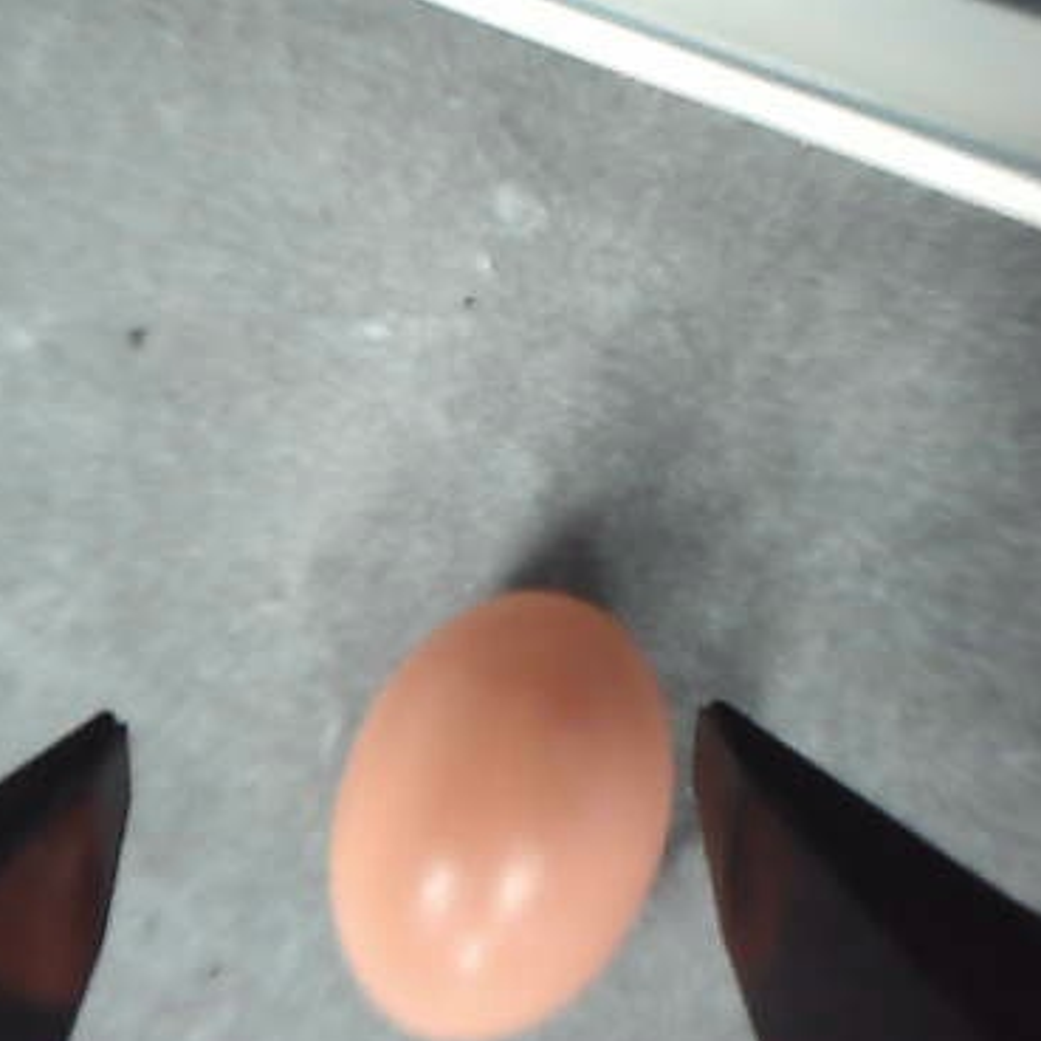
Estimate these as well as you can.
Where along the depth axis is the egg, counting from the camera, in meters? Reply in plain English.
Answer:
The camera is separated from the egg by 0.154 m.
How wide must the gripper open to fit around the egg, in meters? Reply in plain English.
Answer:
A grasp on the egg requires a jaw opening of about 0.042 m.
